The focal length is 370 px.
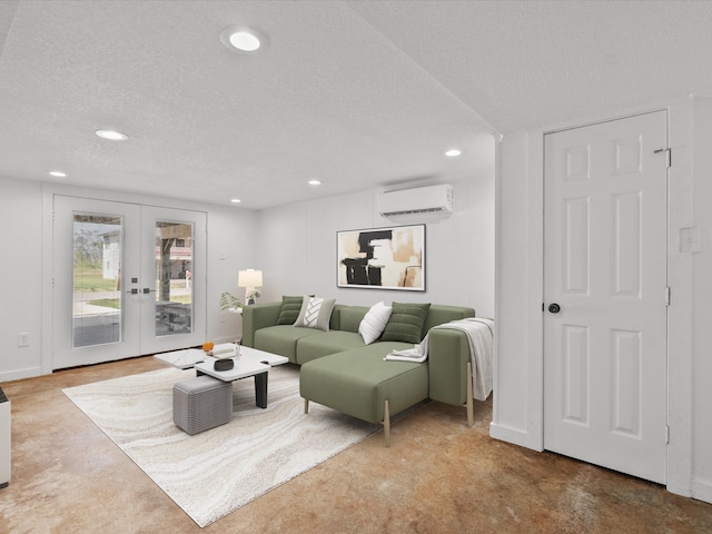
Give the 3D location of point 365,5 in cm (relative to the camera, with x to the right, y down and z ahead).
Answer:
(3, -92, 131)

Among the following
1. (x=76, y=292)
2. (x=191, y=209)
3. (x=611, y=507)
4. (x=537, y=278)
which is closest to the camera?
(x=611, y=507)

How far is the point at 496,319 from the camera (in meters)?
2.69

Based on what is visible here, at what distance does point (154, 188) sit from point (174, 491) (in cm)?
381

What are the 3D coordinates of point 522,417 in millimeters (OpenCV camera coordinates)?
(1154, 1046, 2580)

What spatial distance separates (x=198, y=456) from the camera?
2441mm

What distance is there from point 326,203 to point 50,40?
388cm

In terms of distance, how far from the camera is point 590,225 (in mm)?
2332

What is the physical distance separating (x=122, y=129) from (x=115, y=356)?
3.45 meters

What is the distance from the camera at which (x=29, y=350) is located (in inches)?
169

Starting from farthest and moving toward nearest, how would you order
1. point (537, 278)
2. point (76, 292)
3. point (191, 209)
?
point (191, 209)
point (76, 292)
point (537, 278)

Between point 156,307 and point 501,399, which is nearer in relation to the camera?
point 501,399

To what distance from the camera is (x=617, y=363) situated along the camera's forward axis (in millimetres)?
2242

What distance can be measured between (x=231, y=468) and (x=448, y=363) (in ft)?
5.64

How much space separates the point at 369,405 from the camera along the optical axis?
8.60 ft

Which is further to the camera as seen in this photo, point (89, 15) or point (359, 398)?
point (359, 398)

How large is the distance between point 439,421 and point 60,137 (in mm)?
3714

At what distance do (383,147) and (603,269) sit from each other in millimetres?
1853

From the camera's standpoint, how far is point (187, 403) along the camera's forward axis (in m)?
2.75

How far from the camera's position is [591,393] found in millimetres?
2324

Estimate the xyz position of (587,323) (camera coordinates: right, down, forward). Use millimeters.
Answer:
(1460, 354, 2340)

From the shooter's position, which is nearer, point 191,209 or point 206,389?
point 206,389

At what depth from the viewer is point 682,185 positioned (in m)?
2.03
